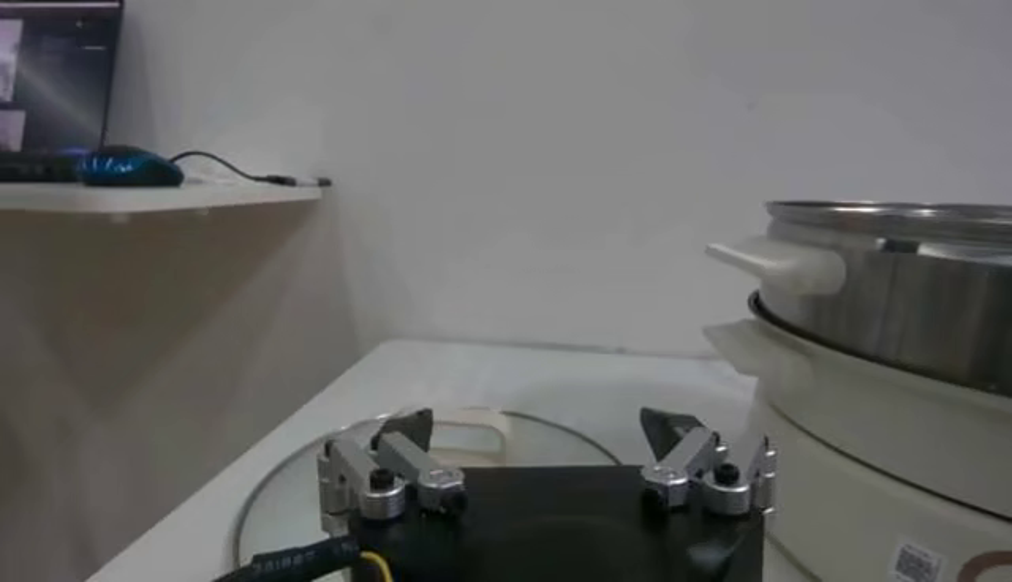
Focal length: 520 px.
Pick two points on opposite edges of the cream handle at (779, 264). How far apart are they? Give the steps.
Real size: about 8.3 cm
Opposite edges: (707, 249), (844, 279)
Size in pixels = sqrt((844 - 707)^2 + (279 - 249)^2) = 140 px
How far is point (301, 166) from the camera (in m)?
0.711
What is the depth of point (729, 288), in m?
0.673
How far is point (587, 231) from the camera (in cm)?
68.1
